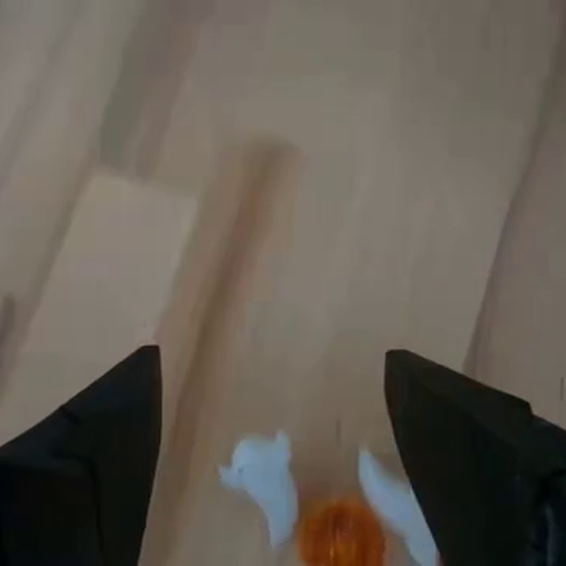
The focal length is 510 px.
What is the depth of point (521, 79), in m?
0.162
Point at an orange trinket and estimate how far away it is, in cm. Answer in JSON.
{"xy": [338, 532], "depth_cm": 14.2}
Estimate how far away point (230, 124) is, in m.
0.171
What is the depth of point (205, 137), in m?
0.172
